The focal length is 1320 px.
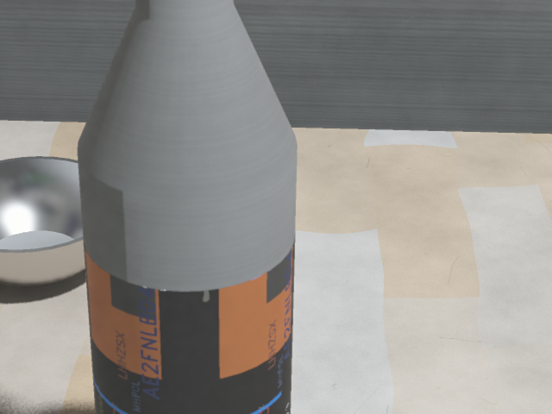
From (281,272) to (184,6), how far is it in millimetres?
103

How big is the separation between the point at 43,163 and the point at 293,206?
322 millimetres

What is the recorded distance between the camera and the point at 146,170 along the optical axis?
0.43 metres

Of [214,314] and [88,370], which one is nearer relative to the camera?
[214,314]

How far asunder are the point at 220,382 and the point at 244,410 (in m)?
0.02

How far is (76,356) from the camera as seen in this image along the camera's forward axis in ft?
2.16

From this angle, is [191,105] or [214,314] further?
[214,314]

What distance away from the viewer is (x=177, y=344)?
45.5 cm

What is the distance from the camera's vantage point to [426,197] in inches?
31.42

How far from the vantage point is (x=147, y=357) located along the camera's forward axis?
18.12 inches

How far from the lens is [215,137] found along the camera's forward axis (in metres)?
0.42

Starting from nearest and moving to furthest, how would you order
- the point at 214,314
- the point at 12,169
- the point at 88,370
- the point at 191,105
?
the point at 191,105 → the point at 214,314 → the point at 88,370 → the point at 12,169

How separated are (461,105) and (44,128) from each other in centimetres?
35.0

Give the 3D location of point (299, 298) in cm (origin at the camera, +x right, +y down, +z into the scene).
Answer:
(1.3, 4.9, 70.4)

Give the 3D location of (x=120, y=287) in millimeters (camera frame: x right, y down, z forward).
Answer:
(-53, 28, 451)

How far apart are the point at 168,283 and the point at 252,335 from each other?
3.9 centimetres

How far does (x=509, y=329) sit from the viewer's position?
2.240ft

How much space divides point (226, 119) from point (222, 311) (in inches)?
2.70

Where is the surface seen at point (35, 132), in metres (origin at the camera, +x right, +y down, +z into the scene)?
(-0.157, -0.049, 0.863)

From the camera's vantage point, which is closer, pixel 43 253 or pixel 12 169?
pixel 43 253

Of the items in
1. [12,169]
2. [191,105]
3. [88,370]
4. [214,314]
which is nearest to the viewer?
[191,105]

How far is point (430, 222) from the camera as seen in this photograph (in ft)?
2.54

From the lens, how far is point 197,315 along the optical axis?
17.67 inches
